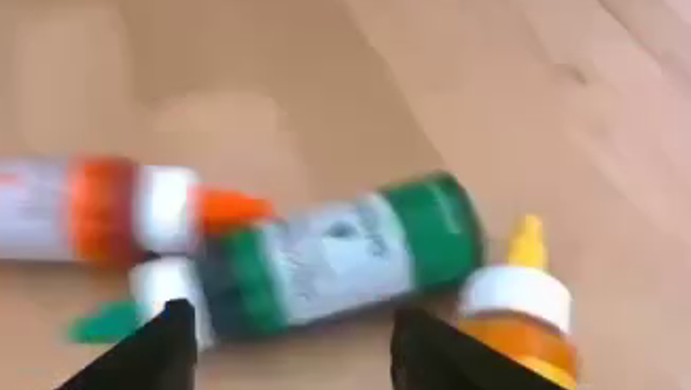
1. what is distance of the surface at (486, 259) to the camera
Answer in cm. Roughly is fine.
23 centimeters.
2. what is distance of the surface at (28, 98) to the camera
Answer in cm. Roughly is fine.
27 centimeters.
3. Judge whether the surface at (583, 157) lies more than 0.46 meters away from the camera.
No.
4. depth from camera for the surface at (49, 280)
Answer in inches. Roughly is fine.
9 inches.
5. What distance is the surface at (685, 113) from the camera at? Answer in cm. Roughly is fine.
27 centimeters.
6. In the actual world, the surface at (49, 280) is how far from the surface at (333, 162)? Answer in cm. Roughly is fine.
11 centimeters.
